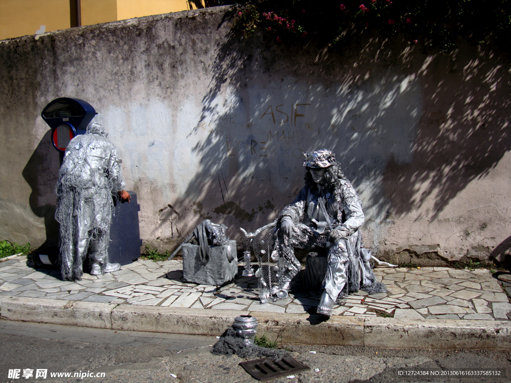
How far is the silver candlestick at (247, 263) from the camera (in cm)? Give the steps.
Edge pixels: (248, 250), (248, 276)
True size ≈ 27.6 cm
Size in pixels = 276 - 250 = 26 px
Focal length ≈ 390 px
Depth = focal length * true size / size in pixels = 390 * 27.6 / 26 = 414.0 cm
